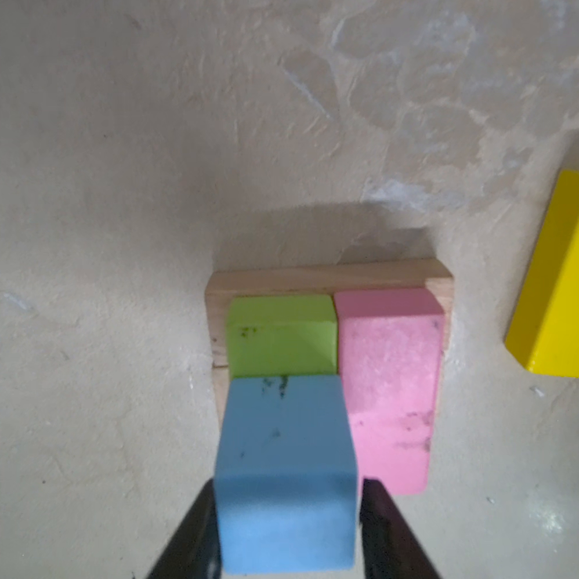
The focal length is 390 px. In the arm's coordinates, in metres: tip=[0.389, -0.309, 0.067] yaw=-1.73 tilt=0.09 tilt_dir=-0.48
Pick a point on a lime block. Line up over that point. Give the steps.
Lime block: at (281, 335)
Going straight down, the gripper lands at: (291, 468)
Gap right in the picture: about -0.002 m
Gap up in the picture: about 0.023 m
Picture right, in the arm's axes = (cos(yaw), sin(yaw)) = (cos(-1.73), sin(-1.73)) = (-0.159, -0.987)
Picture up, in the arm's axes = (-sin(yaw), cos(yaw)) = (0.987, -0.159)
Move = gap right * picture right + gap up * picture up = -0.002 * (-0.159, -0.987) + 0.023 * (0.987, -0.159) = (0.023, -0.002) m
Target = tip + move = (0.389, -0.309) + (0.023, -0.002) = (0.412, -0.311) m
Distance to move = sqrt(0.023^2 + (-0.002)^2) = 0.023 m
Lined up before the move (within 0.02 m)? 0.023 >= 0.02, so no
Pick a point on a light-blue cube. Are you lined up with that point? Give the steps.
Light-blue cube: at (283, 467)
Going straight down, the gripper lands at: (291, 468)
Gap right in the picture: about -0.002 m
Gap up in the picture: about 0.011 m
Picture right, in the arm's axes = (cos(yaw), sin(yaw)) = (cos(-1.73), sin(-1.73)) = (-0.159, -0.987)
Picture up, in the arm's axes = (-sin(yaw), cos(yaw)) = (0.987, -0.159)
Move = gap right * picture right + gap up * picture up = -0.002 * (-0.159, -0.987) + 0.011 * (0.987, -0.159) = (0.011, 0.000) m
Target = tip + move = (0.389, -0.309) + (0.011, 0.000) = (0.400, -0.309) m
Distance to move = sqrt(0.011^2 + 0.000^2) = 0.011 m
Lined up (within 0.02 m)? 0.011 < 0.02, so yes
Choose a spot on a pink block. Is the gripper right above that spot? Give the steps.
Pink block: at (390, 389)
Going straight down, the gripper lands at: (291, 468)
Gap right in the picture: about 0.028 m
Gap up in the picture: about 0.007 m
Picture right, in the arm's axes = (cos(yaw), sin(yaw)) = (cos(-1.73), sin(-1.73)) = (-0.159, -0.987)
Picture up, in the arm's axes = (-sin(yaw), cos(yaw)) = (0.987, -0.159)
Move = gap right * picture right + gap up * picture up = 0.028 * (-0.159, -0.987) + 0.007 * (0.987, -0.159) = (0.002, -0.029) m
Target = tip + move = (0.389, -0.309) + (0.002, -0.029) = (0.391, -0.338) m
Distance to move = sqrt(0.002^2 + (-0.029)^2) = 0.029 m
Lined up (within 0.02 m)? 0.029 >= 0.02, so no
